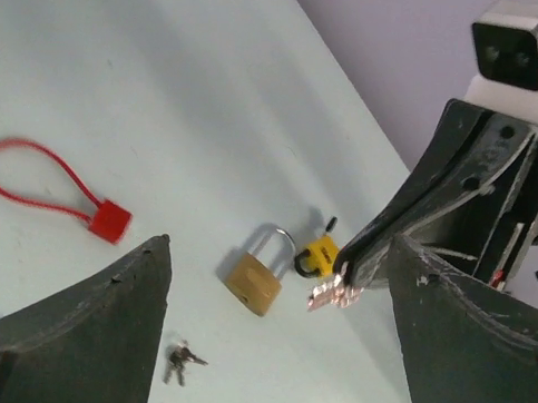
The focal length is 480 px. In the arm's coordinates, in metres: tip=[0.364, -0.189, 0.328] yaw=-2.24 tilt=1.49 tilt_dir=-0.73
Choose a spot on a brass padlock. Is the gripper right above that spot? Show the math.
Brass padlock: pixel (254, 286)
Where the gripper would land: (45, 401)
Gap right in the image ≈ 0.178 m
Gap up in the image ≈ 0.132 m
Image right, in the arm's axes = (cos(yaw), sin(yaw)) = (cos(-2.24), sin(-2.24)) = (-0.620, -0.784)
Image up, in the arm's axes = (-sin(yaw), cos(yaw)) = (0.784, -0.620)
Move = gap right · image right + gap up · image up = 0.178 · (-0.620, -0.784) + 0.132 · (0.784, -0.620) = (-0.007, -0.221) m
New position = tip + move = (0.364, -0.189) + (-0.007, -0.221) = (0.357, -0.410) m
Distance to move = √((-0.007)² + (-0.221)²) = 0.221 m
Lined up (within 0.02 m)? 0.221 ≥ 0.02, so no
